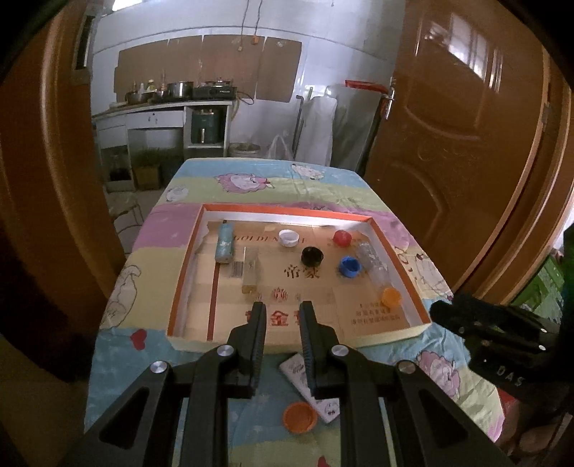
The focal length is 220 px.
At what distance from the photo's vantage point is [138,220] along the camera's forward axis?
1263mm

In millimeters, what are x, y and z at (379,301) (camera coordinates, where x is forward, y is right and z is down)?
(278, 131, 69)

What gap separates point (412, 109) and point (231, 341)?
1.056m

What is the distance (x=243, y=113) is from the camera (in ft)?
5.566

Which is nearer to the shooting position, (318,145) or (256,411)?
(256,411)

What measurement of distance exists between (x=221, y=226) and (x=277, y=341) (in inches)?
7.52

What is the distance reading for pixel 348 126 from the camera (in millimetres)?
1455

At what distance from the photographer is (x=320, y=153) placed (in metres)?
1.392

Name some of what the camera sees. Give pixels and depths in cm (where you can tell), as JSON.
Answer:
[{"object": "cloth", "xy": [273, 180], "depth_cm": 50.8}, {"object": "loose orange cap", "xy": [300, 417], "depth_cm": 15.6}, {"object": "clear bottle", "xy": [375, 266]}, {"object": "white packet", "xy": [299, 376], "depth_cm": 18.6}, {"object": "gold box", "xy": [250, 269], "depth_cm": 25.9}, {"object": "blue-grey tube", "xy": [224, 243], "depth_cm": 29.4}]

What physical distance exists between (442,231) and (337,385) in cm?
74.5

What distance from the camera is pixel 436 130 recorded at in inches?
22.70

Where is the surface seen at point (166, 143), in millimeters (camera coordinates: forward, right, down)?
(1570, -1038, -945)

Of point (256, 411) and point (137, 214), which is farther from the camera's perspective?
point (137, 214)

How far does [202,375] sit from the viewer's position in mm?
62

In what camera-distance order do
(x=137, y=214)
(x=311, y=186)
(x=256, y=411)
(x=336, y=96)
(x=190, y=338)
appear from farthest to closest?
(x=336, y=96) > (x=137, y=214) > (x=311, y=186) > (x=190, y=338) > (x=256, y=411)

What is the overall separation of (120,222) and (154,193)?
0.440 metres

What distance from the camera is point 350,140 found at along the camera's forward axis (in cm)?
144.4

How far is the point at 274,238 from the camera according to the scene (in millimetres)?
341
